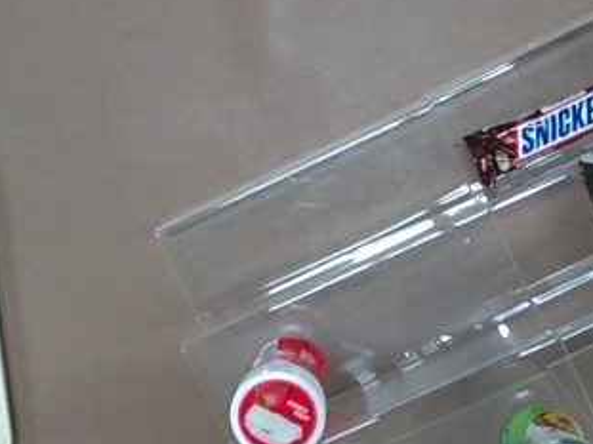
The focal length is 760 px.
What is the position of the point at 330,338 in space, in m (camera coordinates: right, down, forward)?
(0.027, 0.089, 0.579)

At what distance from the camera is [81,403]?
60.9 centimetres

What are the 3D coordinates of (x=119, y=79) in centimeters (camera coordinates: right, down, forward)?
(-13.1, -10.7, 58.2)

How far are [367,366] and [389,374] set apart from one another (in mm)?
19

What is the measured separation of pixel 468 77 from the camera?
0.555 meters

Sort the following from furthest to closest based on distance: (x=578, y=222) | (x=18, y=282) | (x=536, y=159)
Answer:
(x=18, y=282), (x=578, y=222), (x=536, y=159)

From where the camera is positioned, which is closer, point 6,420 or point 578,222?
point 578,222

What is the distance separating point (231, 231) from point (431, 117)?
0.568 feet

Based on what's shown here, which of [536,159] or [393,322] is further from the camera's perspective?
[393,322]

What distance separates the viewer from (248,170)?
1.892ft

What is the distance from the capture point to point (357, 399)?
565 mm

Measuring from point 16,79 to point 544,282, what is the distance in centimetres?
42.6

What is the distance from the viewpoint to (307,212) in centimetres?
57.2

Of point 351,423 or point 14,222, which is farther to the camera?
point 14,222

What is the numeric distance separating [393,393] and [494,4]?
0.297 m

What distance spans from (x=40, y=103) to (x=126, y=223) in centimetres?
10.9

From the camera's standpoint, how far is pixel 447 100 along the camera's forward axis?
21.85 inches

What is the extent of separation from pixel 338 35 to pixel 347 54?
1.6 cm

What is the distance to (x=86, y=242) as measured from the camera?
596 mm

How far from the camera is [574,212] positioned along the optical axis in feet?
1.824

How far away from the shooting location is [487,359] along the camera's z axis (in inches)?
21.31

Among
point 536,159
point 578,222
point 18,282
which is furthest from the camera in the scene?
point 18,282

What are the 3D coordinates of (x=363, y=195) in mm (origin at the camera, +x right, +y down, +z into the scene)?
(50, -20, 568)
